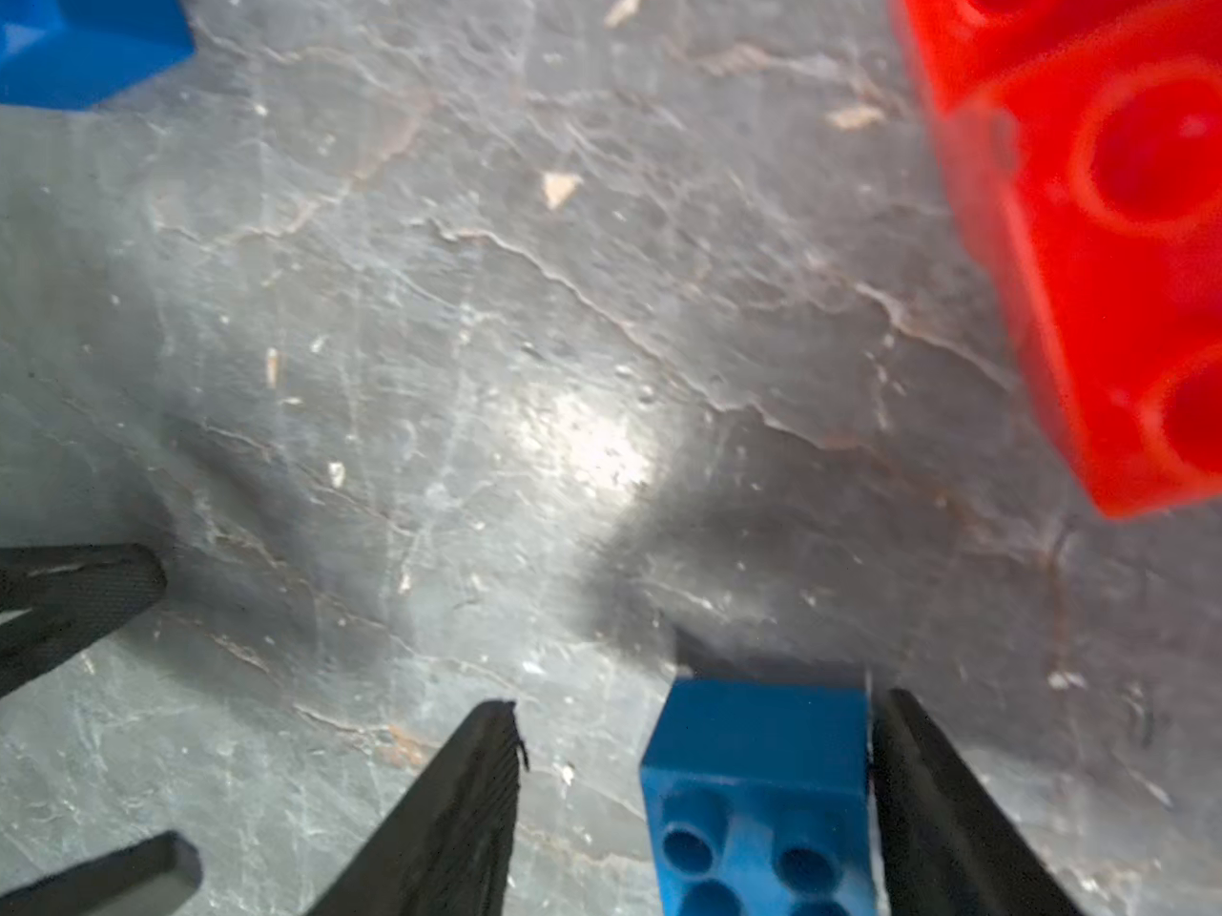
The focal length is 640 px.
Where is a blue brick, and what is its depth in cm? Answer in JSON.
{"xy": [756, 753], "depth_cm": 9.2}
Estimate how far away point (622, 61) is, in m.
0.087
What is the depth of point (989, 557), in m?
0.090
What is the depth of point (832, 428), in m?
0.092
